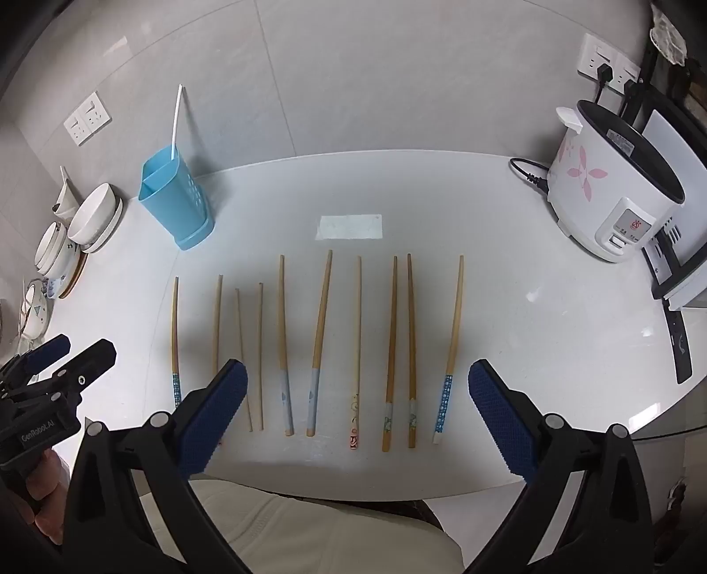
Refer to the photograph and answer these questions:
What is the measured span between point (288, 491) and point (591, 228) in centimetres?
54.7

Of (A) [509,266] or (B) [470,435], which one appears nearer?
(B) [470,435]

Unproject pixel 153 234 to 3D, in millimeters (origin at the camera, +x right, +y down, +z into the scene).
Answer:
(-431, -111, 439)

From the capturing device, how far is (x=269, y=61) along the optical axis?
30.0cm

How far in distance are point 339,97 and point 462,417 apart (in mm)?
498

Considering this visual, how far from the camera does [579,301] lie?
12.24 inches

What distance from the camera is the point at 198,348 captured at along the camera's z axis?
32.3 cm

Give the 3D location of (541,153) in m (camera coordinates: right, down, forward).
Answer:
(0.383, -0.284, 0.430)

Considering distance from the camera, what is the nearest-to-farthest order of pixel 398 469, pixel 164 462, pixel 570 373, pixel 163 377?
1. pixel 164 462
2. pixel 398 469
3. pixel 570 373
4. pixel 163 377

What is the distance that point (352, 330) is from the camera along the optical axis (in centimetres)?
32.3

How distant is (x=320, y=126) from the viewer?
426 mm

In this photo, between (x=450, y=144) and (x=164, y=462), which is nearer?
(x=164, y=462)

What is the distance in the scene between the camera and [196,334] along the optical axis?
333 millimetres

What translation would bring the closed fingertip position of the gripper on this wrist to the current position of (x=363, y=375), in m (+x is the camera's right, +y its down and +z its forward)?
(0.002, 0.062, 0.168)

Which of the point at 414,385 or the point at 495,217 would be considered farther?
the point at 495,217

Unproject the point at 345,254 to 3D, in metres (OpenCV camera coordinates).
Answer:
(-0.020, -0.046, 0.373)

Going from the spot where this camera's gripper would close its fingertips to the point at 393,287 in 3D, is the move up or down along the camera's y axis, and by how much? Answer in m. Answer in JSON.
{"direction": "up", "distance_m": 0.037}

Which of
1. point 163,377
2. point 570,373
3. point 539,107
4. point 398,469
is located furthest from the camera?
point 539,107

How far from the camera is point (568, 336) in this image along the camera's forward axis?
0.29 meters

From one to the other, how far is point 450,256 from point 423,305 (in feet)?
0.28

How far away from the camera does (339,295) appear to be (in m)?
0.34

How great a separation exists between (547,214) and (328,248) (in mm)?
382

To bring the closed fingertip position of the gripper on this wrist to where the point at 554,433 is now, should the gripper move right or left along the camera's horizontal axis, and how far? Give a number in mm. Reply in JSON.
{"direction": "right", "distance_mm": 54}

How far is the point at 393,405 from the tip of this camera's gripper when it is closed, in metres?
0.18

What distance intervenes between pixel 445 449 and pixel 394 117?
0.50 meters

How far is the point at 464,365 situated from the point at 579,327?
0.638 feet

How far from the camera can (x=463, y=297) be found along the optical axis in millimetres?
331
